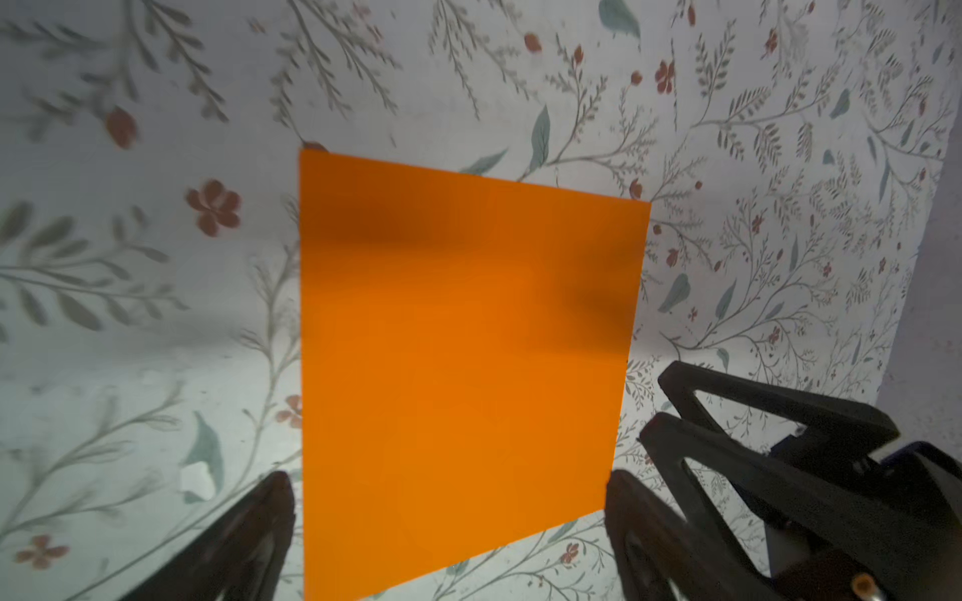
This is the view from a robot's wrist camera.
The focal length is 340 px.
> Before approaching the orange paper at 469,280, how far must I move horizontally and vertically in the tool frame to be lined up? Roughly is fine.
Right by 1 cm, up by 2 cm
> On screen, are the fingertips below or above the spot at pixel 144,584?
Above
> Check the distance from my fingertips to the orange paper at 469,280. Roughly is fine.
Around 9 cm
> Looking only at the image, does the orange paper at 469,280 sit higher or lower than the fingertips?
Higher
